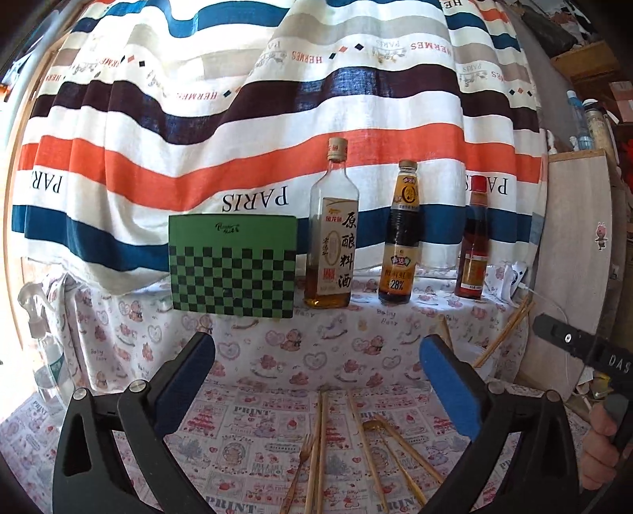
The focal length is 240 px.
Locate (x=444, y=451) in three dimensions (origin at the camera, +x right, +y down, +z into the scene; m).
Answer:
(0.171, 0.248, 0.215)

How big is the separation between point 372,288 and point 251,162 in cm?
32.0

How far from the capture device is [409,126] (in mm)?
361

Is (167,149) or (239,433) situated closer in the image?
(239,433)

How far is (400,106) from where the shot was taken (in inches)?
13.95

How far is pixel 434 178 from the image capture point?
13.71 inches

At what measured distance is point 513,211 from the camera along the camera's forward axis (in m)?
0.364

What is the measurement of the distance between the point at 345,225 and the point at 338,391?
27.0 cm

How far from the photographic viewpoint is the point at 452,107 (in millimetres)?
302

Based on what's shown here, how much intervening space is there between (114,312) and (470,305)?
2.113 ft

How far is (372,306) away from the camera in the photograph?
0.378 m

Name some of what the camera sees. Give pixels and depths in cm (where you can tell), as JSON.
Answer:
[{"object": "gold spoon", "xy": [391, 451], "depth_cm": 23.2}, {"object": "spray bottle", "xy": [43, 344]}, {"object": "small gold fork", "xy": [299, 466], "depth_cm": 20.9}, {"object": "green checkered box", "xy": [234, 265], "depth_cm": 29.5}]

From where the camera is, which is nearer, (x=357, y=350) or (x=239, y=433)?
(x=239, y=433)

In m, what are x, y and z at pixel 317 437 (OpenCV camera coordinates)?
(0.004, 0.224, 0.255)

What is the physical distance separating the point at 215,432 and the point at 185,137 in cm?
48.1

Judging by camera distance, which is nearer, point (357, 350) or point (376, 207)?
point (357, 350)

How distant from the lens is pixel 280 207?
1.306 ft

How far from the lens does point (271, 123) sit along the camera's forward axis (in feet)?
1.136
